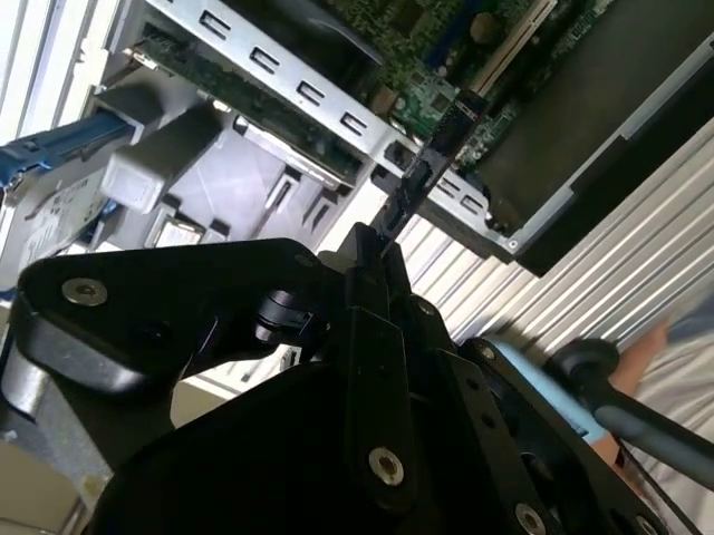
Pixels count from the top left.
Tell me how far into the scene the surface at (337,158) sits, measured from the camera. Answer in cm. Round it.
~31 cm.
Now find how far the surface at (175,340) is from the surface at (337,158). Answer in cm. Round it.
~26 cm.
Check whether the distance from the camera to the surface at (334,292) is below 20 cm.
Yes.
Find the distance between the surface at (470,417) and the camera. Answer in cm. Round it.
~8 cm.
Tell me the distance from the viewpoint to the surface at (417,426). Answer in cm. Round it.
~8 cm.
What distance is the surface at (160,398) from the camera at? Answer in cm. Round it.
~7 cm.
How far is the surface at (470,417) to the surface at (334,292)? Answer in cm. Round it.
~5 cm.
